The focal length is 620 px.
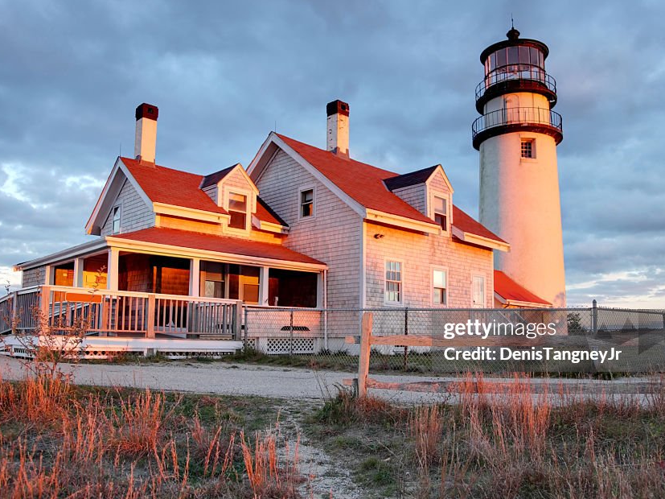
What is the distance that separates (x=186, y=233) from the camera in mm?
19772

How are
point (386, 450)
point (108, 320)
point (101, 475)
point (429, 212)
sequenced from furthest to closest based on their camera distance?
point (429, 212) > point (108, 320) > point (386, 450) > point (101, 475)

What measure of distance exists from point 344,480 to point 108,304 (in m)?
11.3

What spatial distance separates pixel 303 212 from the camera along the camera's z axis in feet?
74.1

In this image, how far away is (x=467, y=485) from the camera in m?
4.83

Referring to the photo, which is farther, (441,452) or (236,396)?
(236,396)

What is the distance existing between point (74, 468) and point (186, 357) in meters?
11.1

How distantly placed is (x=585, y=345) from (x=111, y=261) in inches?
459

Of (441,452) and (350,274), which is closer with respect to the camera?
(441,452)

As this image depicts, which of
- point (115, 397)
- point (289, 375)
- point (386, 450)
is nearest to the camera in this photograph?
point (386, 450)

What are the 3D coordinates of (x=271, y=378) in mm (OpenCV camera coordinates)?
(-1136, 2405, 11685)

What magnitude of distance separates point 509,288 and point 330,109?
10.8 metres

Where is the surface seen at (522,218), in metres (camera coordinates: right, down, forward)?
(8.45, -1.38, 27.55)

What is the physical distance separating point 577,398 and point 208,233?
602 inches

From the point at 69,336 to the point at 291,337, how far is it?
8990 millimetres

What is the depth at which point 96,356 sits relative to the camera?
47.2 feet

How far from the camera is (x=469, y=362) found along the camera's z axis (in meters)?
15.2

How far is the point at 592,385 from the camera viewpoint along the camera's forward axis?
25.5 feet

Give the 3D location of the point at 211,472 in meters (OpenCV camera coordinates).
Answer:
(-1.04, 1.91, 5.41)

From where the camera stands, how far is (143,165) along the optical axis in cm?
2175

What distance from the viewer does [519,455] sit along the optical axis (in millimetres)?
5506

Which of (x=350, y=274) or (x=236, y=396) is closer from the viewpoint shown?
(x=236, y=396)

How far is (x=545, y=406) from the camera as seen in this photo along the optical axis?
641 cm
